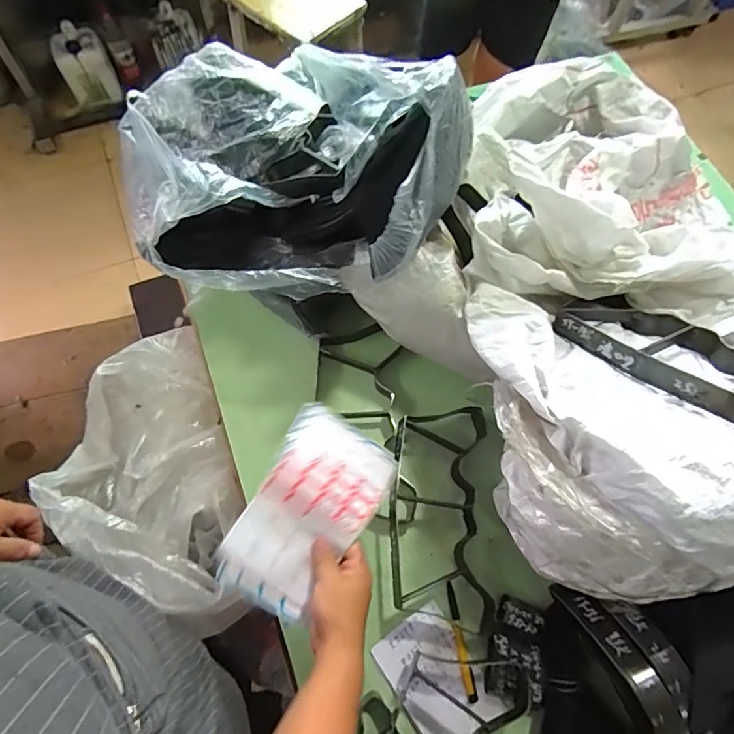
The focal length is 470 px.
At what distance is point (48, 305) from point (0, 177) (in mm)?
634

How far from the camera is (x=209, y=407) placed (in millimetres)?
793

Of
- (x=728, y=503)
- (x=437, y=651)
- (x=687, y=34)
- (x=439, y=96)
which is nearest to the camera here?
(x=728, y=503)

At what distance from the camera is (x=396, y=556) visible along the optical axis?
610 millimetres

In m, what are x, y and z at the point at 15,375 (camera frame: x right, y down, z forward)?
(-1.005, 0.023, 1.351)

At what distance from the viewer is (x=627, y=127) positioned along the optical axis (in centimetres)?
69.7

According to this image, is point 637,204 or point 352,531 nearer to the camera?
point 352,531

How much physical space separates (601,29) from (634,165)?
6.455 feet

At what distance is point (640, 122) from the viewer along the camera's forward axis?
0.69 m

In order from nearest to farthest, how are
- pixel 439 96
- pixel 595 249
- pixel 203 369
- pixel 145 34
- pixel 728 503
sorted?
1. pixel 728 503
2. pixel 439 96
3. pixel 595 249
4. pixel 203 369
5. pixel 145 34

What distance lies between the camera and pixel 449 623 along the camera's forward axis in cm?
61.5

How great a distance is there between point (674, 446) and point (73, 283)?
177.4 centimetres

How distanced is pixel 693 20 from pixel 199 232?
2.59m

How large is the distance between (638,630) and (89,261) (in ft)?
5.97

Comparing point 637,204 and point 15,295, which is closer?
point 637,204

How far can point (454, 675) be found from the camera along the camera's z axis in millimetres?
593

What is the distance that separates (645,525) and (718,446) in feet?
0.33

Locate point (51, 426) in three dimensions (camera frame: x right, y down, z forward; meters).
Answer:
(-0.876, 0.166, 1.310)

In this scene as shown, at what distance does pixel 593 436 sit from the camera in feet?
1.45

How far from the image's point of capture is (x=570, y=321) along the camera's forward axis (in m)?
0.56

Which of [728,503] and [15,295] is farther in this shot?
[15,295]

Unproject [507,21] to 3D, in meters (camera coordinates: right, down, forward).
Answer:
(0.396, -0.976, 1.334)

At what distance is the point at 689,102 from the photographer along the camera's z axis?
2098 mm
